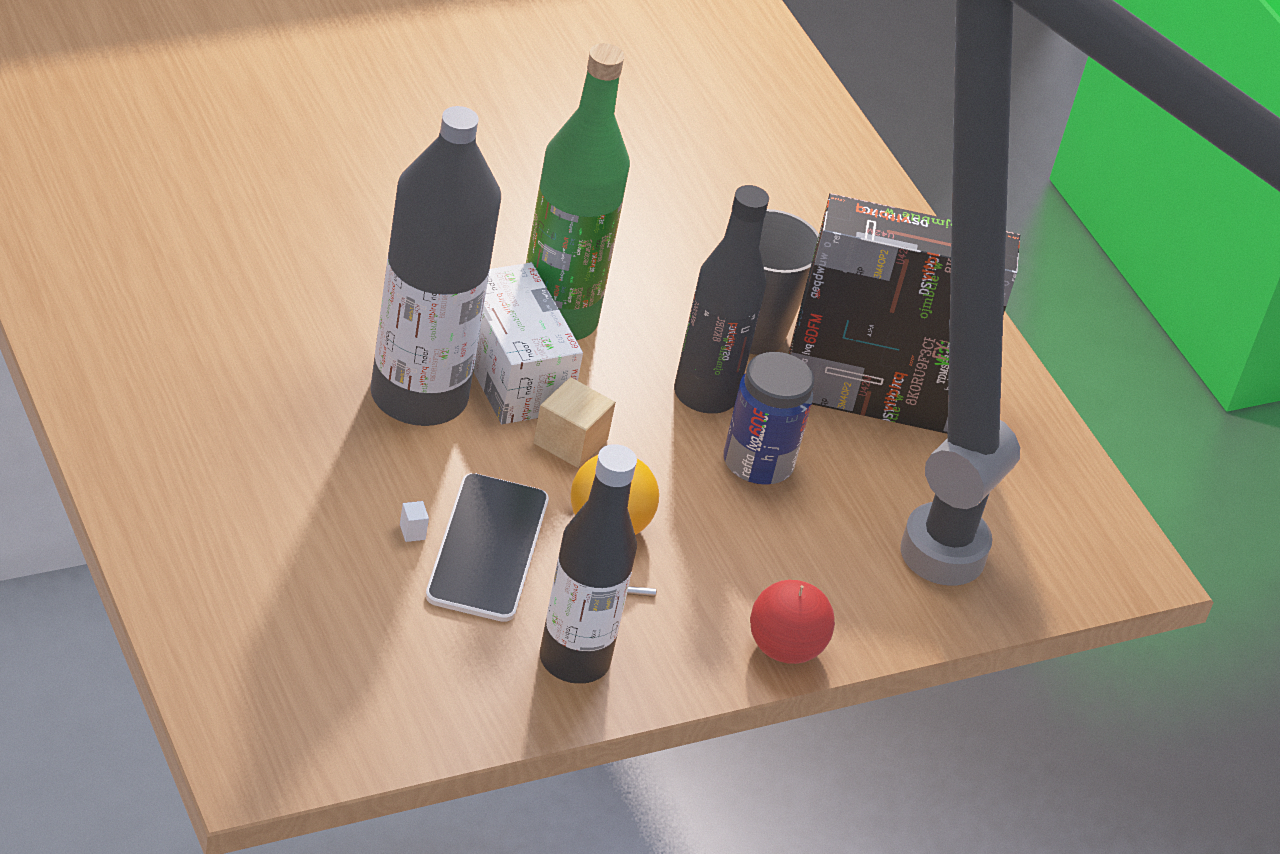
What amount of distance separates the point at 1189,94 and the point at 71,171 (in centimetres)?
111.4

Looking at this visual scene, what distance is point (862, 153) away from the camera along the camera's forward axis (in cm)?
310.6

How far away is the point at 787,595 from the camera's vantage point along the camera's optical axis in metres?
2.554

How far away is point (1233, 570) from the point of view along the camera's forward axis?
13.369 ft

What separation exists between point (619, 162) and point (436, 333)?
0.745ft

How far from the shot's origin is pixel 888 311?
8.977 ft

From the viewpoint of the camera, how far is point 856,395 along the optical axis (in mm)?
2808

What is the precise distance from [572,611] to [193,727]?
1.028 feet

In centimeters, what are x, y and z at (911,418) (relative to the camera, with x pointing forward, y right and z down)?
(281.7, 24.7, -0.8)

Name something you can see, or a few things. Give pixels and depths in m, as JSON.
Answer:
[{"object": "box", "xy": [882, 312], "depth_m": 2.738}]

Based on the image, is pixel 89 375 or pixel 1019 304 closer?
pixel 89 375

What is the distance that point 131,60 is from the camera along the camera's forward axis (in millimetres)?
3030

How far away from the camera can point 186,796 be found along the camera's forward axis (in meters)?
2.404

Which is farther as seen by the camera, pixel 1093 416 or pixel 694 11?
pixel 1093 416

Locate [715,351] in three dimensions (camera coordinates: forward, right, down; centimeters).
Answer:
(274.2, 6.7, -6.7)

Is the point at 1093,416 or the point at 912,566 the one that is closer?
the point at 912,566

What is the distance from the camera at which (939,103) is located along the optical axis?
4.717 metres

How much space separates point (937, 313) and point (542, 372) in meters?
0.352
